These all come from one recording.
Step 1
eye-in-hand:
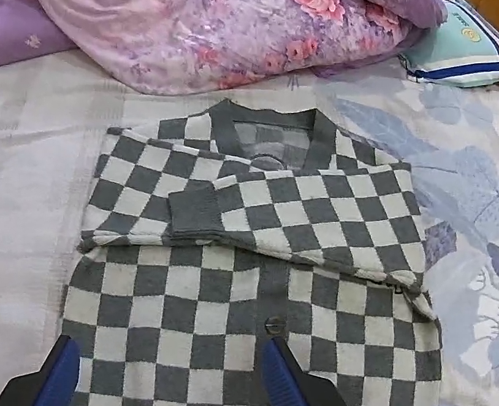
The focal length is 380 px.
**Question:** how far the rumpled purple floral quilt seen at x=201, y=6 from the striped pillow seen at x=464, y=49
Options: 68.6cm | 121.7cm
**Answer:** 68.6cm

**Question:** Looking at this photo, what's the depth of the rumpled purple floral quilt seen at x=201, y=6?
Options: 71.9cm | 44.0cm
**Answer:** 71.9cm

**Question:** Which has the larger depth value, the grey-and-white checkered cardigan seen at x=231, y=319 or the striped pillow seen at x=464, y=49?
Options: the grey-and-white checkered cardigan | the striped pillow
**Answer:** the striped pillow

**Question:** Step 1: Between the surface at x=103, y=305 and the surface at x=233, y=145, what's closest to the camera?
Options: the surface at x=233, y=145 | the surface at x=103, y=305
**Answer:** the surface at x=103, y=305

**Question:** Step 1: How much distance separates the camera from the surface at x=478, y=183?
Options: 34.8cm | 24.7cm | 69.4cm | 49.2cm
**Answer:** 69.4cm

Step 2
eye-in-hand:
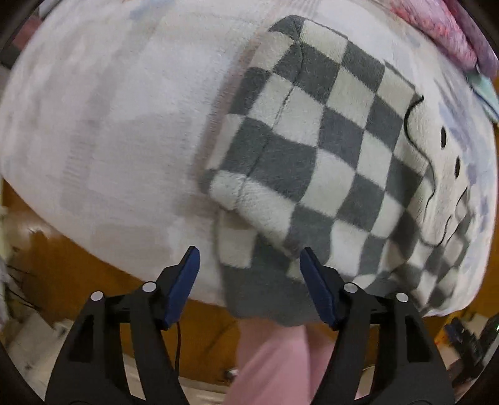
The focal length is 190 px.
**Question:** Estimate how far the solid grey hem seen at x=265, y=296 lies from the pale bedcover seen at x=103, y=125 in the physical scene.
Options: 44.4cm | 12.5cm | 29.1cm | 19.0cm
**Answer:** 29.1cm

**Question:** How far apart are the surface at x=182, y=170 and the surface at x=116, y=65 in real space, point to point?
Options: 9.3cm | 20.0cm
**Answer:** 20.0cm

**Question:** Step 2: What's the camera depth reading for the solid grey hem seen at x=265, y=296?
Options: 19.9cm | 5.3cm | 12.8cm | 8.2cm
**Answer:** 19.9cm

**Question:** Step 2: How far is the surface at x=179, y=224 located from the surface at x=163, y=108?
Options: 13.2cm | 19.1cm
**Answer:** 13.2cm

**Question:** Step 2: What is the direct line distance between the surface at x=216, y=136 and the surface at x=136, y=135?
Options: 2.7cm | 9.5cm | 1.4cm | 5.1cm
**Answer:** 9.5cm

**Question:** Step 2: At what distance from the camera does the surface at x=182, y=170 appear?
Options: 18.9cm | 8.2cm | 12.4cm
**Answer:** 18.9cm

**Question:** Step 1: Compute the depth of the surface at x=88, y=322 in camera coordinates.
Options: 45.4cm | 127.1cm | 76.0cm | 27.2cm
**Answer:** 45.4cm

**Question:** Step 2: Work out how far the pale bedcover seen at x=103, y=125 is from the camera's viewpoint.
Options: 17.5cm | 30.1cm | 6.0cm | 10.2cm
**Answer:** 17.5cm

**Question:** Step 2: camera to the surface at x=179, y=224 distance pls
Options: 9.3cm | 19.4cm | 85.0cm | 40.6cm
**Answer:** 19.4cm

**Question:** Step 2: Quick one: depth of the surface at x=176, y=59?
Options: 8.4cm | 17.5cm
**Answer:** 17.5cm

